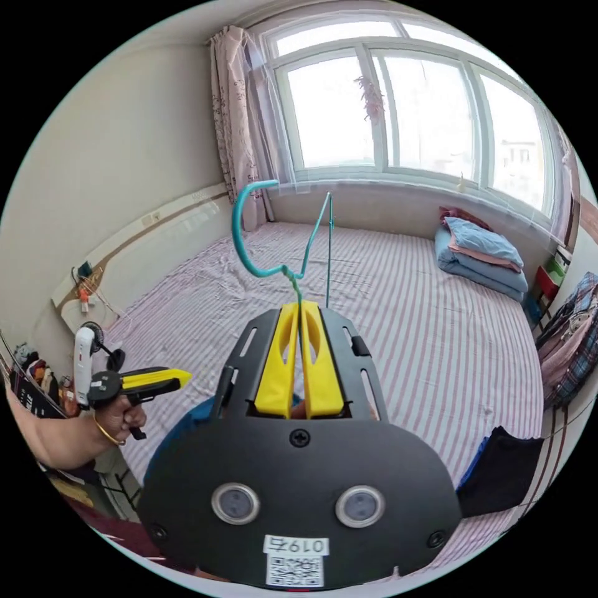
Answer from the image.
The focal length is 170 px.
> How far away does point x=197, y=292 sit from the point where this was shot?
932mm
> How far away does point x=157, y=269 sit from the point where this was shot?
1068mm
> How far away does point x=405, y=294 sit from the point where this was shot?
657mm
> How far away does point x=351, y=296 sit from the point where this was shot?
702mm
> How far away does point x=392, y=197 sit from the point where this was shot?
987mm
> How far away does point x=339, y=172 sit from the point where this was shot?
1205mm
